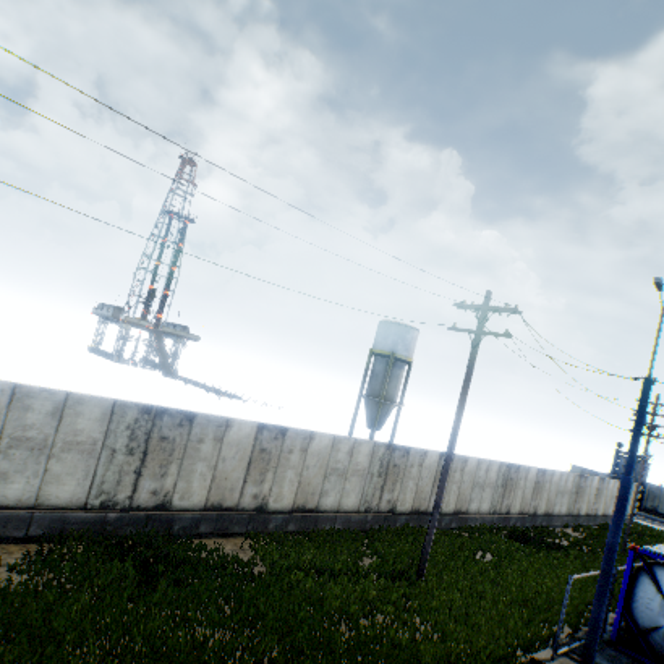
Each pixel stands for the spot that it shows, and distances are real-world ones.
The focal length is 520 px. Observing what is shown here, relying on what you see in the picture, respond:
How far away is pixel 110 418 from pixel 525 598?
14567 millimetres

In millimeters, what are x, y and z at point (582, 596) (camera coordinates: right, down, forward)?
(9416, 10143, 19853)

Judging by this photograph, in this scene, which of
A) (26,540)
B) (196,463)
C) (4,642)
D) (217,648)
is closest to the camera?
(4,642)

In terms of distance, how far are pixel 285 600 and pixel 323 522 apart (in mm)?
6996

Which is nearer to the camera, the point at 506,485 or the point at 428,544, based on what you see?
the point at 428,544

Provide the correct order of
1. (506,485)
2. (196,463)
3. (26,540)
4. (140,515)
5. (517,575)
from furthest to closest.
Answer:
(506,485) > (517,575) > (196,463) > (140,515) > (26,540)

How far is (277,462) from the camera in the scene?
17.6 meters

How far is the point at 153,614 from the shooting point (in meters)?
10.1

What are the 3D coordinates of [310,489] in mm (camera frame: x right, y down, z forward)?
(-832, 5885, 18796)

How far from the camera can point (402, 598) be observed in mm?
14649

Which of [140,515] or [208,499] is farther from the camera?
[208,499]

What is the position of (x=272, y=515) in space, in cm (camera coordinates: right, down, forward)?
(-206, 643, 1764)

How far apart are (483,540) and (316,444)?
1153cm

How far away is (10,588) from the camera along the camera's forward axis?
9.94 metres

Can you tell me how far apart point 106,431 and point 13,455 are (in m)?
2.17

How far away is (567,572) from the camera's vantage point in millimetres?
22534

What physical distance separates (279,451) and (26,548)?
788 centimetres

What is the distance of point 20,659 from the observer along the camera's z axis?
7819mm

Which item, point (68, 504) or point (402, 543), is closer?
point (68, 504)

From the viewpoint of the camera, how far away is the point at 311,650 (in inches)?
418

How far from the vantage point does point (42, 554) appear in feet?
37.8

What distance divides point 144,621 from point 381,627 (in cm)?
568

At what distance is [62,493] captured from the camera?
12.7 metres
